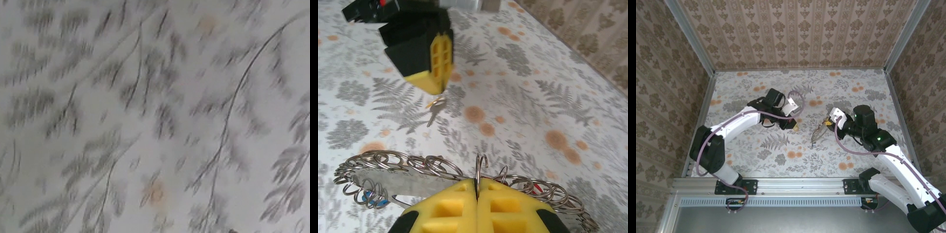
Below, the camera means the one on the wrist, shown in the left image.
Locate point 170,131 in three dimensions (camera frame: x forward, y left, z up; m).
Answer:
(0.238, -0.008, -0.008)

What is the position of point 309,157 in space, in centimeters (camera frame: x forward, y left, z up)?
(25.4, -8.9, -2.4)

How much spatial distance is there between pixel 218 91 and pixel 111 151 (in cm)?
6.7

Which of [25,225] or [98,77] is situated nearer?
[25,225]

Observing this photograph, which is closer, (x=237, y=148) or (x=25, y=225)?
(x=25, y=225)

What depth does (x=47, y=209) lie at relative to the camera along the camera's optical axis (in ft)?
0.706

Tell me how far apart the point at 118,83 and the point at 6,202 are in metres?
0.077

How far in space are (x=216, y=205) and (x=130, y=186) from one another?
0.046m

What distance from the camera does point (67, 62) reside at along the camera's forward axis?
9.20 inches

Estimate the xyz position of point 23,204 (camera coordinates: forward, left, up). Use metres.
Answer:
(0.213, 0.059, -0.040)

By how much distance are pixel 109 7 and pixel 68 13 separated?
21 mm

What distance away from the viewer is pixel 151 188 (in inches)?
9.01

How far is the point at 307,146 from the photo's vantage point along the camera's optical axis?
0.838 ft

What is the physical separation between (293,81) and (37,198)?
15.4 centimetres

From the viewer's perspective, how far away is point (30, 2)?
23.6 centimetres

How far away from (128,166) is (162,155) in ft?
0.060

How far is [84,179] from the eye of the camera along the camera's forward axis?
22.2 centimetres

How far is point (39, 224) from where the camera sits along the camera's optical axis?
0.699 ft

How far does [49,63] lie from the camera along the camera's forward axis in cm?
23.1

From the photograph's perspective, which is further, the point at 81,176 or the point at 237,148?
the point at 237,148

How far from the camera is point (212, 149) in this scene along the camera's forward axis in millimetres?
241
